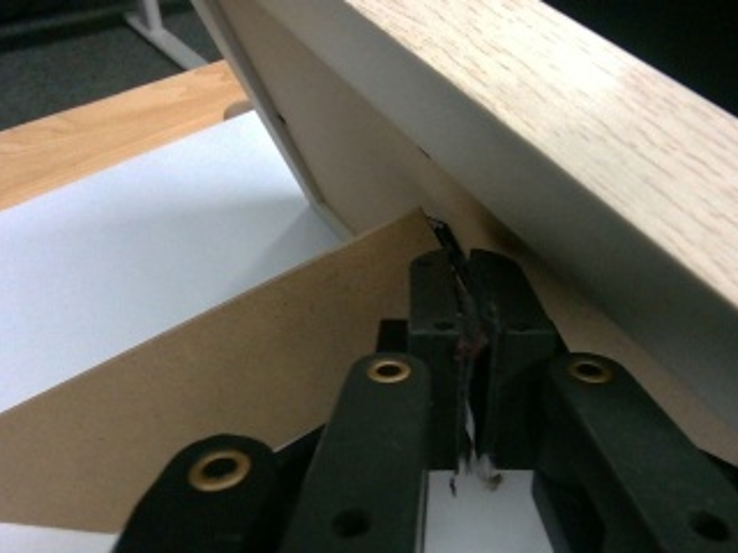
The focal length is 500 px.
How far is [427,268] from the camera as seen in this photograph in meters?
0.102

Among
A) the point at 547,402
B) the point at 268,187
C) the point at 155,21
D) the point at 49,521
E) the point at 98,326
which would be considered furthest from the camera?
the point at 155,21

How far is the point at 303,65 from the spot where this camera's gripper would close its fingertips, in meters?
0.093

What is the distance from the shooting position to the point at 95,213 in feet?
0.962

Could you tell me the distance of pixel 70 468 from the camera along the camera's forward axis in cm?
18.1

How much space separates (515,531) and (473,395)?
5.87 inches

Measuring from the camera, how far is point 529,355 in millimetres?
75

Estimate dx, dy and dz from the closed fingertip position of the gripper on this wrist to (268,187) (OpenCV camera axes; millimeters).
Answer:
(-82, -64, 210)

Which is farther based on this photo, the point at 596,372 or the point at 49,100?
the point at 49,100

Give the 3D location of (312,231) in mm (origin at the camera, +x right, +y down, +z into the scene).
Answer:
(-32, -27, 301)

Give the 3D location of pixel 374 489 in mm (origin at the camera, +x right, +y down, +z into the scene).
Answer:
(1, 22, 51)

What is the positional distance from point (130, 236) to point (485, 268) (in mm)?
242

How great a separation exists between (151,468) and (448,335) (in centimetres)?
14.9

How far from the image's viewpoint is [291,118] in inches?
8.66

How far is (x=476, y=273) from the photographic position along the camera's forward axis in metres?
0.098

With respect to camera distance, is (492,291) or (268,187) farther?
(268,187)

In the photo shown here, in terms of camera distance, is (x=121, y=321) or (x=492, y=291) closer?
(x=492, y=291)

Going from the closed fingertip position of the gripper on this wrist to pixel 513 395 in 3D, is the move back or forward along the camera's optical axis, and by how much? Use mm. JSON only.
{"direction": "back", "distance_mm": 34}

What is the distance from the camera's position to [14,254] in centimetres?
26.9

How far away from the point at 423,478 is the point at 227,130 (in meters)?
0.343

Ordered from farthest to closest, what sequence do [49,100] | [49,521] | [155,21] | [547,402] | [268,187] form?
[155,21], [49,100], [268,187], [49,521], [547,402]

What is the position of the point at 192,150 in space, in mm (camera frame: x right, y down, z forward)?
(-114, -82, 338)

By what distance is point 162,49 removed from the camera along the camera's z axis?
1.558 m

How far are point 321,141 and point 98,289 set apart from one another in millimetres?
141

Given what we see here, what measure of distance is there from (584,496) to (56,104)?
1.602m

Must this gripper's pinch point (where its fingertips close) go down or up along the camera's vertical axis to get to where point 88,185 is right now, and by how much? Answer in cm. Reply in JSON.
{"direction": "up", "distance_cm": 6.1}

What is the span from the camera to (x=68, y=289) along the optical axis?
259 mm
